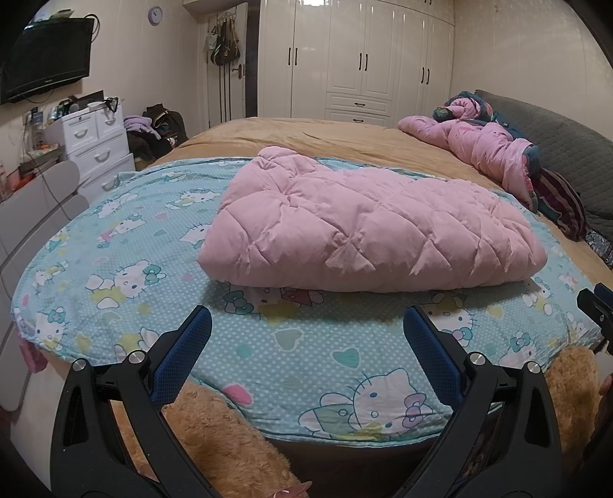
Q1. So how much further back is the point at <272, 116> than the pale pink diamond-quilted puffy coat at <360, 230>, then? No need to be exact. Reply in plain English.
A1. The front-to-back separation from the pale pink diamond-quilted puffy coat at <360, 230> back to the point at <272, 116> is 2.18 meters.

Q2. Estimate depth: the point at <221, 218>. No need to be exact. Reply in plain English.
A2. From the viewpoint of this photo, the point at <221, 218> is 0.26 meters away.

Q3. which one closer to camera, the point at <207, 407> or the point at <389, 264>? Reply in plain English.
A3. From the camera's viewpoint, the closer of the point at <207, 407> and the point at <389, 264> is the point at <207, 407>.

